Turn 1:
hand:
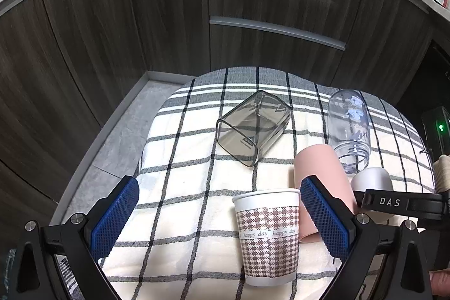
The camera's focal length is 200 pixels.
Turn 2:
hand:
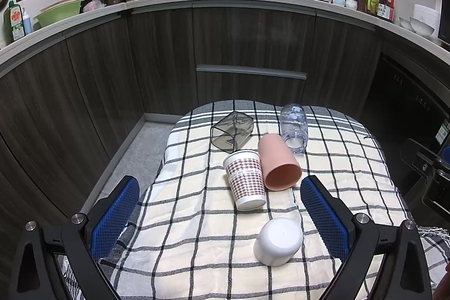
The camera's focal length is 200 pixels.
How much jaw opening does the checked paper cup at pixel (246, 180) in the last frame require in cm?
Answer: 5.9 cm
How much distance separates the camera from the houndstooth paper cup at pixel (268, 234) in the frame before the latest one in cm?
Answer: 14.8 cm
